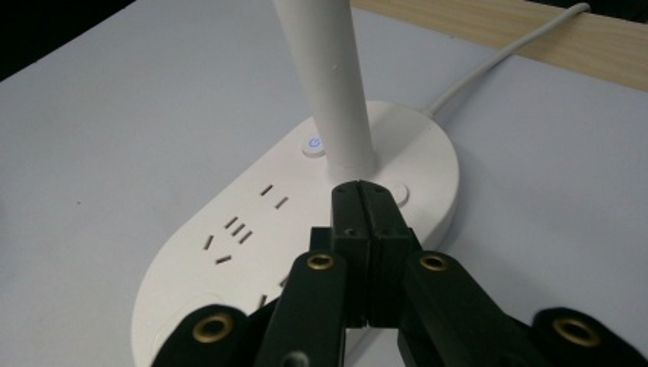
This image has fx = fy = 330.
**Question:** Which of these two is further from the camera: the spot at pixel (231, 178), the spot at pixel (573, 144)?
**Answer:** spot at pixel (231, 178)

**Question:** I'm trying to tell which is farther from the camera, the spot at pixel (34, 84) or the spot at pixel (20, 329).
**Answer:** spot at pixel (34, 84)

**Question:** What's the camera depth reading for the spot at pixel (422, 19)? Measure in m. Digits only.
**Answer:** 0.283

**Question:** How far away does the spot at pixel (274, 132) sit from the point where this was shot? Measure in m. Digits only.
**Answer:** 0.238

**Question:** Tell me the distance from the viewpoint to the spot at pixel (572, 58). Measure in m. Digits only.
**Answer:** 0.224

**Question:** Straight-line distance, the spot at pixel (274, 132) to the spot at pixel (231, 178)? Measure in m. Digits only.
**Answer:** 0.045

